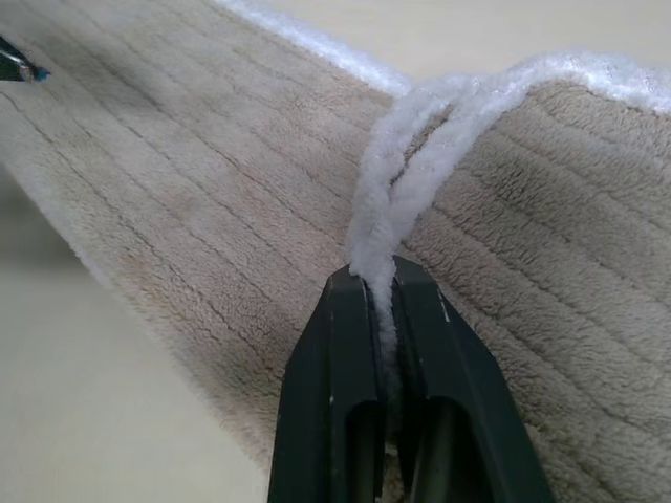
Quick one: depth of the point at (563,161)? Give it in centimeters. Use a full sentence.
Seen from the camera, the point at (563,161) lies at a depth of 10.0 cm.
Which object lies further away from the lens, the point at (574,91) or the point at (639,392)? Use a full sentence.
Seen from the camera, of the point at (574,91) and the point at (639,392) the further one is the point at (574,91).
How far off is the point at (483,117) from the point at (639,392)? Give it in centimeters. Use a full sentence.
The Euclidean distance from the point at (639,392) to the point at (483,117) measures 7.1 cm.
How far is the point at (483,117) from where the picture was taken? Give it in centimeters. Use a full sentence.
The image puts the point at (483,117) at a depth of 10.8 cm.
